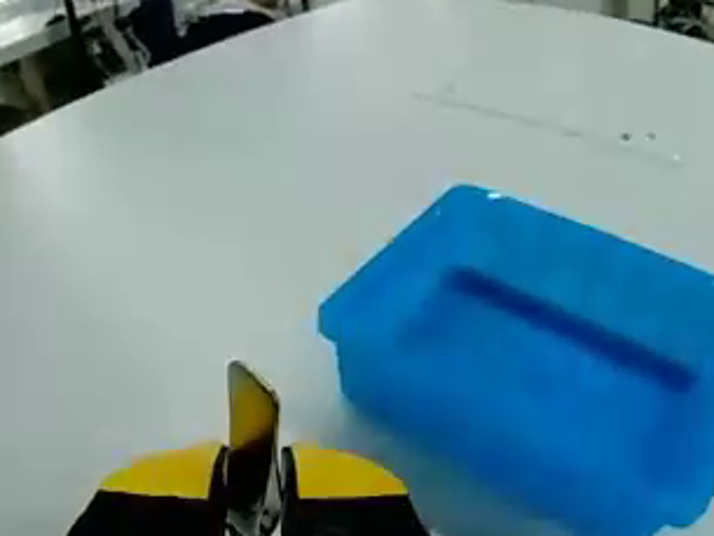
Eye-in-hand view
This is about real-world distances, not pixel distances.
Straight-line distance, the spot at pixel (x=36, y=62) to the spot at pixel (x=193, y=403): 264.3 cm.
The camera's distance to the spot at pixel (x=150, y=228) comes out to 33.8 cm.
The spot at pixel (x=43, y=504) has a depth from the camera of 17.2 cm.
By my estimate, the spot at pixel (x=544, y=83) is 51.2 cm from the camera.
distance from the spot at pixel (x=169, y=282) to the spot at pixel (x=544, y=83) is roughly 45.5 cm
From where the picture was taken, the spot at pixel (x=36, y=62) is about 202.1 cm away.
